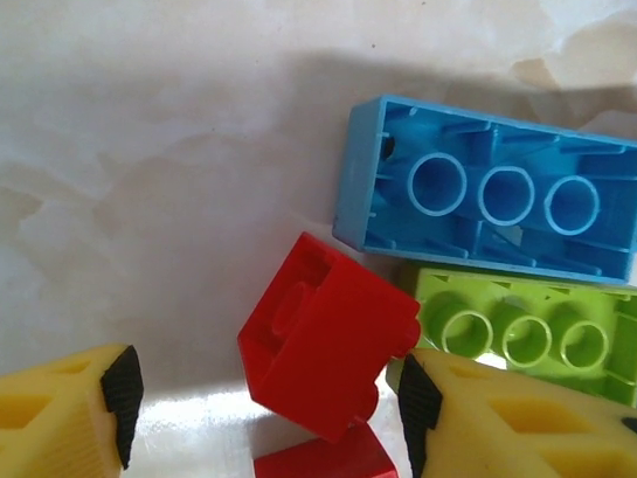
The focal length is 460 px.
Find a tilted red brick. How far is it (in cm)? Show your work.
Pixel: (326, 338)
Edges: (279, 414), (369, 272)
Span in the image = sqrt((369 - 279)^2 + (414 - 272)^2) = 168 px
Actual span ≈ 3.1 cm
Depth = focal length * actual span / span in the image = 460 * 3.1 / 168 = 8.5 cm
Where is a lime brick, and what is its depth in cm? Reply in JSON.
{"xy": [531, 326], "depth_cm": 11.4}
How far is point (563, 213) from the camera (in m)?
0.102
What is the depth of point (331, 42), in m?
0.111
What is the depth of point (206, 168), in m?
0.110
